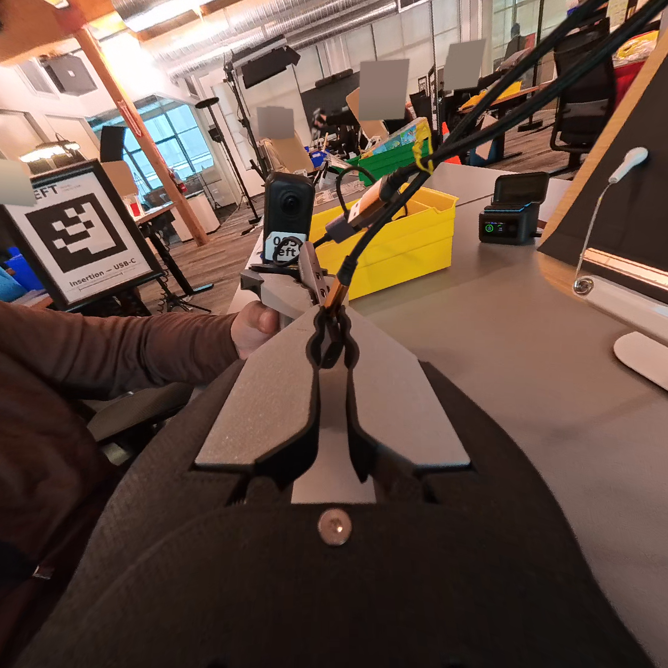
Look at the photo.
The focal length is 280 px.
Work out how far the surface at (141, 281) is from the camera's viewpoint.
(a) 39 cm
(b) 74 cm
b

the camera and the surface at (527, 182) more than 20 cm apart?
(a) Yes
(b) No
a

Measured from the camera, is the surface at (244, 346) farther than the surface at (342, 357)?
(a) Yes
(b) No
b

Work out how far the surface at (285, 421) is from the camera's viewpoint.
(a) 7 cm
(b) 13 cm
a

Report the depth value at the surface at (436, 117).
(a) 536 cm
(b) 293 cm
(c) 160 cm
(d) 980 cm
c

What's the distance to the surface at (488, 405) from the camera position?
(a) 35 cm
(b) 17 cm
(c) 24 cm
c

